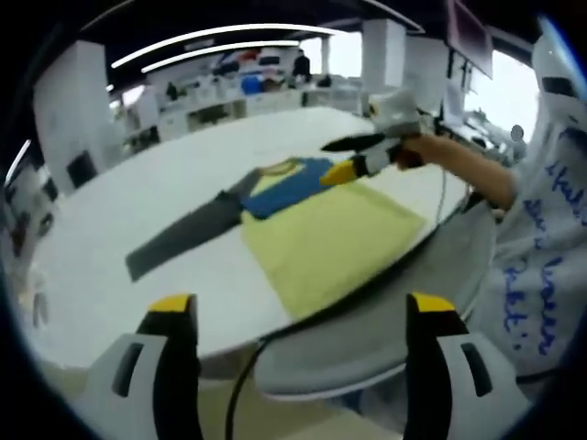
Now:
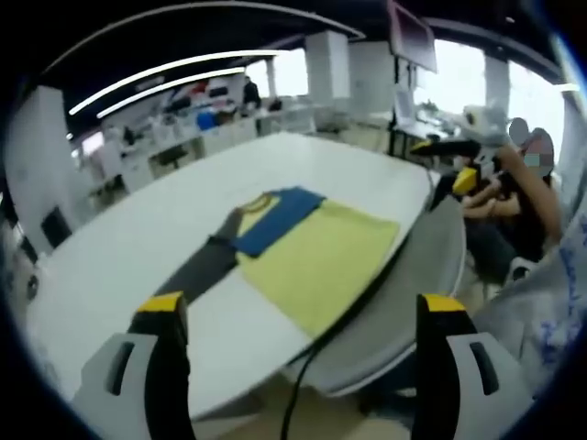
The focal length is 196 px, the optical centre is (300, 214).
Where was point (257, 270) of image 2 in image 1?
[258, 233]
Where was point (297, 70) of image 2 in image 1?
[352, 52]
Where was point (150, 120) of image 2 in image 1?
[198, 79]
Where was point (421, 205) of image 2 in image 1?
[454, 204]
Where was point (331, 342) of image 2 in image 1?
[312, 331]
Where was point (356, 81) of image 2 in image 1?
[410, 73]
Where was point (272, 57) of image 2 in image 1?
[329, 35]
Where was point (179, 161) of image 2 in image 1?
[218, 120]
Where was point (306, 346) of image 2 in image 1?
[286, 325]
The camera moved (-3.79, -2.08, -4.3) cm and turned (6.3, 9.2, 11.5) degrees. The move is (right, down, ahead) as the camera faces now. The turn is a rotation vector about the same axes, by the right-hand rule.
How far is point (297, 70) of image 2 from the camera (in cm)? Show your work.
In image 1: (352, 52)
Lens distortion: too large to triangulate
Depth by eye ≈ 455.5 cm
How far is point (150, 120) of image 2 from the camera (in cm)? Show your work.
In image 1: (198, 79)
Lens distortion: too large to triangulate
Depth by eye ≈ 423.7 cm
